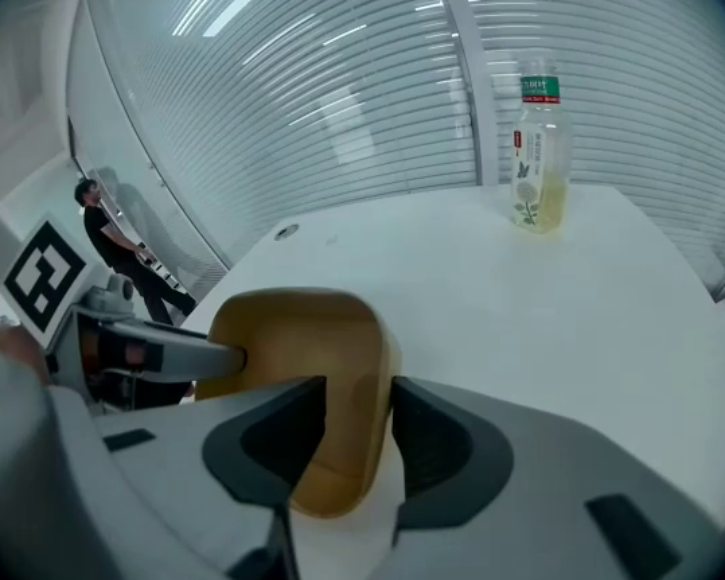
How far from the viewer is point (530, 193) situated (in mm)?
173

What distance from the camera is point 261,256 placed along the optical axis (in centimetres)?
40.3

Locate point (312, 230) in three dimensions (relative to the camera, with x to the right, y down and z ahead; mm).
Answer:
(-102, -121, 400)

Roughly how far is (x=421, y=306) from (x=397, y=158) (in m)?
0.34

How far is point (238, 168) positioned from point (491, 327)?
27.45 inches

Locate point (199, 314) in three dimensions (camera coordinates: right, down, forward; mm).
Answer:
(-312, 49, 328)

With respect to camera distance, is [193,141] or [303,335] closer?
[303,335]

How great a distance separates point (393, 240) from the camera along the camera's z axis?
284 millimetres

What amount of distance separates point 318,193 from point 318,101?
216 millimetres

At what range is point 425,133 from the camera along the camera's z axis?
0.32 m

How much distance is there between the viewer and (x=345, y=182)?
443mm

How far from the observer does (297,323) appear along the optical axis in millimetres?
145

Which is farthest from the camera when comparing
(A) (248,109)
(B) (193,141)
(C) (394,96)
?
(B) (193,141)

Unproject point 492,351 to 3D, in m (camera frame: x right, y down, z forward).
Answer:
(0.103, 0.049, 0.141)

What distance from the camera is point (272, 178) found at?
487 mm

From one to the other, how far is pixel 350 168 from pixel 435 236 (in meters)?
0.28

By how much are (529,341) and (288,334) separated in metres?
0.19

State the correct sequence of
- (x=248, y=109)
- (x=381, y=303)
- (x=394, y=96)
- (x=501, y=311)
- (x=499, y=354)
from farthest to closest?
(x=248, y=109) > (x=394, y=96) > (x=381, y=303) > (x=501, y=311) > (x=499, y=354)

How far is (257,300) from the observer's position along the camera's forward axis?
0.14 meters

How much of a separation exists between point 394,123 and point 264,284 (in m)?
0.38

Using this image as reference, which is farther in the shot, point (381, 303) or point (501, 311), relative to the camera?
point (381, 303)

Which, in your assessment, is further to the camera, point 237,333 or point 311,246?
point 311,246

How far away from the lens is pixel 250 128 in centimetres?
38.8
